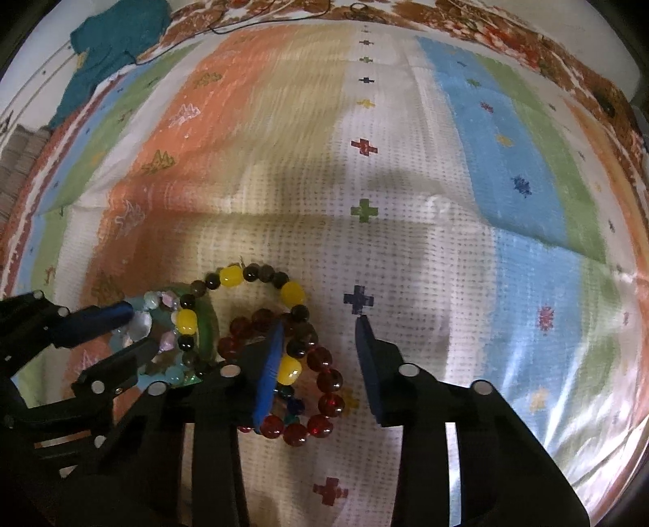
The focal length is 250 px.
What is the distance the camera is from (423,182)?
0.507ft

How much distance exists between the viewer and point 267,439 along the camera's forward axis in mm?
113

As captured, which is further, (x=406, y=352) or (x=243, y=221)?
(x=243, y=221)

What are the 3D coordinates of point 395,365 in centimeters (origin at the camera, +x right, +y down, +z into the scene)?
(2.5, 3.5, 8.0)

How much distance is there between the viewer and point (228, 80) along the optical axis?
21.7cm

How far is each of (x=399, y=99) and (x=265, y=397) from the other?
25.0 cm

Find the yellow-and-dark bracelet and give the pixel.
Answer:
(230, 277)

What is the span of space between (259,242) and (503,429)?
14.9cm

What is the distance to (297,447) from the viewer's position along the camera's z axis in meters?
0.110

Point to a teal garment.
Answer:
(113,44)

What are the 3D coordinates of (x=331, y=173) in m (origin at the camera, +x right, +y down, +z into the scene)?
(0.005, -0.062, 0.160)

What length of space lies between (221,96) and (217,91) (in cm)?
1.6

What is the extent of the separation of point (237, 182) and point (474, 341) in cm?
18.6

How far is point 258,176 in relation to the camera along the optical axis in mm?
164

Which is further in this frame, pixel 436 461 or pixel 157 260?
pixel 157 260

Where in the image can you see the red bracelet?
(324, 381)

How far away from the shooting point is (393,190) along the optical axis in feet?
0.496

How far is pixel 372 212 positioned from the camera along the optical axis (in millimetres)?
148

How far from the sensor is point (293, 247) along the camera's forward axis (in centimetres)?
14.5

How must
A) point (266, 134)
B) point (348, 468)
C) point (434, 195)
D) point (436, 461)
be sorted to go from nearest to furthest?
point (436, 461) < point (348, 468) < point (434, 195) < point (266, 134)
